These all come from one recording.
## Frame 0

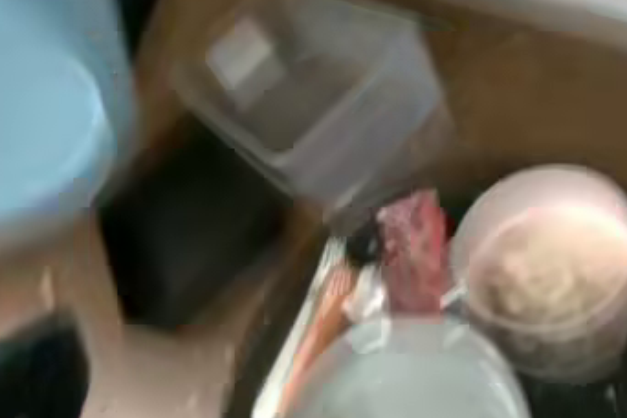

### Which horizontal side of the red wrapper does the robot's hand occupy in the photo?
Left.

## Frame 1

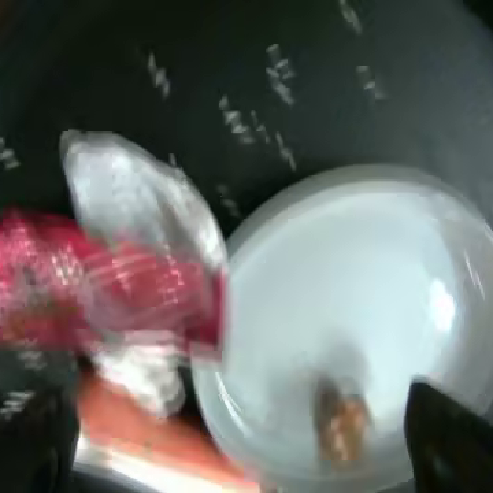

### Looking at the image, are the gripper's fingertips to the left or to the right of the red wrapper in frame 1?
Right.

